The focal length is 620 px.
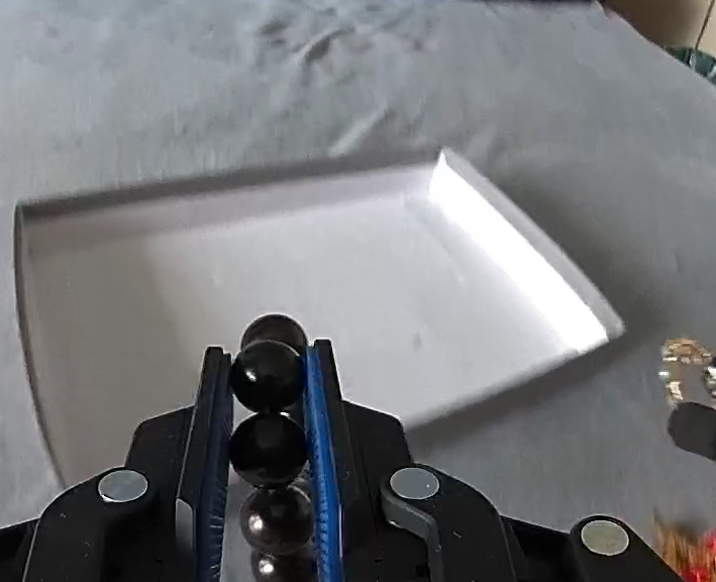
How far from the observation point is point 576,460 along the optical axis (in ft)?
0.99

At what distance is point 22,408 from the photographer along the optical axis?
0.834 feet

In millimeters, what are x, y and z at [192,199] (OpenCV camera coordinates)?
(-97, -53, 355)

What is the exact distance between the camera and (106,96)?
466 millimetres

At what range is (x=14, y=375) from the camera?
0.27 metres

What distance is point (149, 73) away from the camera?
50.4 centimetres

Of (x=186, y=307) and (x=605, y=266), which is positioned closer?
(x=186, y=307)

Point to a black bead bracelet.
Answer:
(270, 437)

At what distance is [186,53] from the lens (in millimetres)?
548

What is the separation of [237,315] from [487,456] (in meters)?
0.15

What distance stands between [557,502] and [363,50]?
20.21 inches

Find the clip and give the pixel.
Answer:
[689, 366]

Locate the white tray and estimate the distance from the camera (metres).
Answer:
(515, 245), 0.395 metres

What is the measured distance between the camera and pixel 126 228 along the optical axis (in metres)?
0.34

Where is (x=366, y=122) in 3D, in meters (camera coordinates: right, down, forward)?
(0.008, -0.142, 0.515)

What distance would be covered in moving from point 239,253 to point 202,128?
149 millimetres

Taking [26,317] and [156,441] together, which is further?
[26,317]

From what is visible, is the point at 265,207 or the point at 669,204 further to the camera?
the point at 669,204

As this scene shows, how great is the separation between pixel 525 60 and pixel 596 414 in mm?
542

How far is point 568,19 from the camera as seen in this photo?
917 mm
